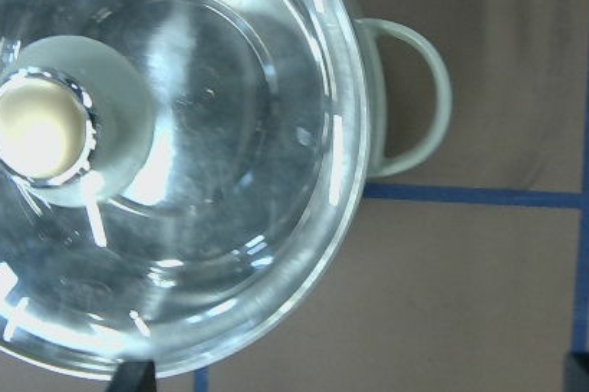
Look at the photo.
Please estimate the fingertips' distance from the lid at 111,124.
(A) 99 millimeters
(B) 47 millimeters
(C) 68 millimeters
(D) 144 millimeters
(D) 144 millimeters
